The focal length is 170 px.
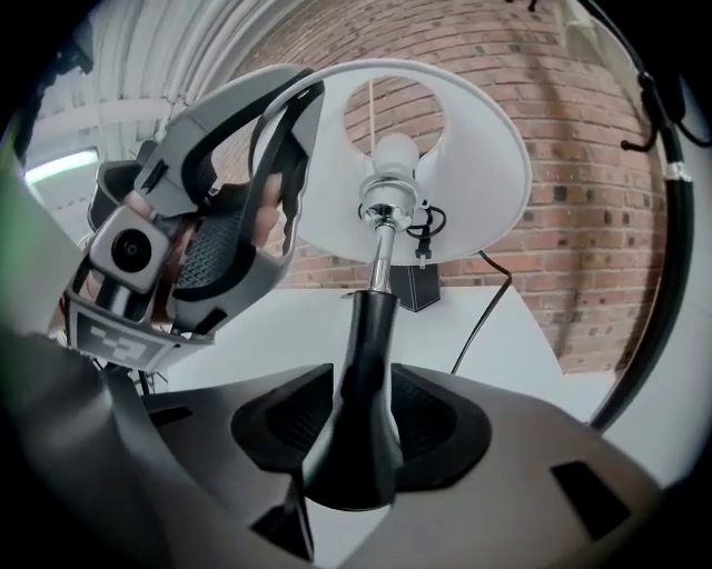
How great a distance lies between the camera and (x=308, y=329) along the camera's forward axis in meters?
0.403

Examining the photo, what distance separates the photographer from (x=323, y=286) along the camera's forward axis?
74.0cm

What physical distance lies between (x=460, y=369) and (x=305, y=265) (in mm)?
708

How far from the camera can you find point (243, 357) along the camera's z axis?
33.0 cm

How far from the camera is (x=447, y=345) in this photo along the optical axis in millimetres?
248

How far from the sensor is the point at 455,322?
0.969 ft

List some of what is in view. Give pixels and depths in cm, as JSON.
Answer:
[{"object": "black plug box", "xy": [416, 287], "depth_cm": 34.4}]

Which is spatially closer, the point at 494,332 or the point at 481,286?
the point at 494,332

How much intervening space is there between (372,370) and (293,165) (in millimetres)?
128

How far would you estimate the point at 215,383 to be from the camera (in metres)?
0.249

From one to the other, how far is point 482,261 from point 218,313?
0.536 m

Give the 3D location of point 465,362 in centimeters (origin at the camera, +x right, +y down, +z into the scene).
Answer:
(15.6, 11.5, 20.2)

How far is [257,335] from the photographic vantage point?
1.395 ft

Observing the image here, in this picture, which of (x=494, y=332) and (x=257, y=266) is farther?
(x=494, y=332)

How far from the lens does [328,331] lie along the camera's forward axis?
1.232 ft

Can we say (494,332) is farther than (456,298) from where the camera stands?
No

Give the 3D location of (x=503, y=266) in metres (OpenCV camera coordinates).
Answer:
(0.402, -0.045, 0.371)
